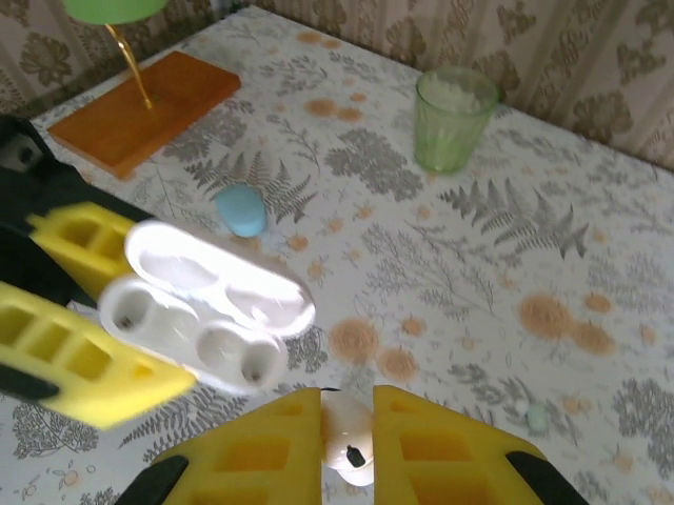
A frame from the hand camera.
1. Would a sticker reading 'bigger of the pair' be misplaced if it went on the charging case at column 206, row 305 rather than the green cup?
yes
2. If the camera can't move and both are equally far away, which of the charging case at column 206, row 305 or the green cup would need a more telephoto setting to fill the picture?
the charging case
